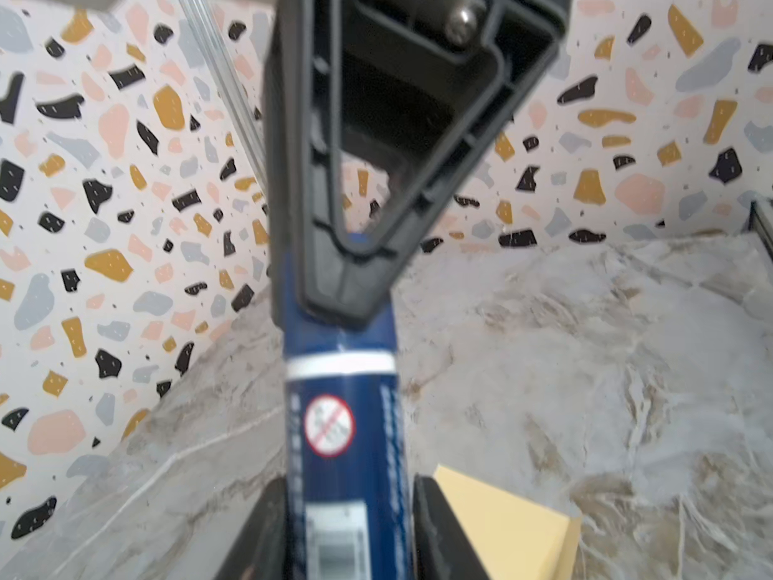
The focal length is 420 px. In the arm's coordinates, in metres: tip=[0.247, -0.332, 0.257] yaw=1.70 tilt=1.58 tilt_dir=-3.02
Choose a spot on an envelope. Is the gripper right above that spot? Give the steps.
Envelope: pixel (506, 534)
Spot straight below the gripper: (354, 511)
Offset right in the image ≈ 0.038 m
Offset up in the image ≈ 0.136 m (measured parallel to the ground, though from here the point appears below the landing spot)
Image right, in the arm's axes = (cos(yaw), sin(yaw)) = (cos(1.70), sin(1.70)) = (-0.129, 0.992)
Image up, in the arm's axes = (-sin(yaw), cos(yaw)) = (-0.992, -0.129)
Move = offset right * image right + offset up * image up = 0.038 * (-0.129, 0.992) + 0.136 * (-0.992, -0.129) = (-0.140, 0.020) m
Target = tip + move = (0.247, -0.332) + (-0.140, 0.020) = (0.107, -0.312) m
Distance to move = sqrt((-0.140)^2 + 0.020^2) = 0.141 m
Lined up (within 0.02 m)? 0.141 >= 0.02, so no
